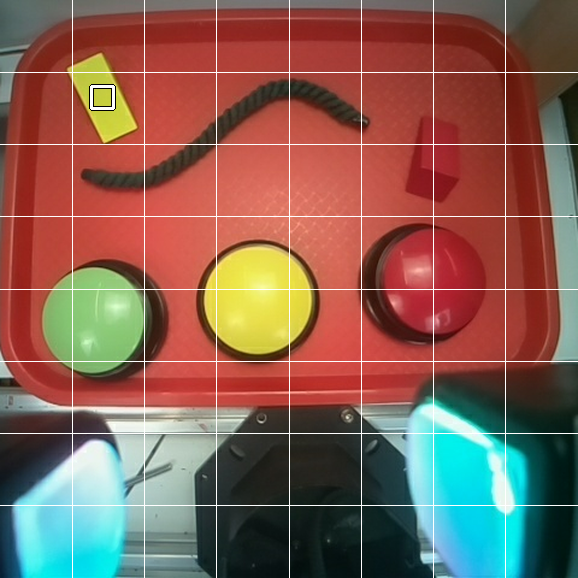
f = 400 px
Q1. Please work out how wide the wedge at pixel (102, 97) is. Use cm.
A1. 2.9 cm

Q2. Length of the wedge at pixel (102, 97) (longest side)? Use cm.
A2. 6.4 cm

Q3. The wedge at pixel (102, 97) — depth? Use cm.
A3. 29.0 cm

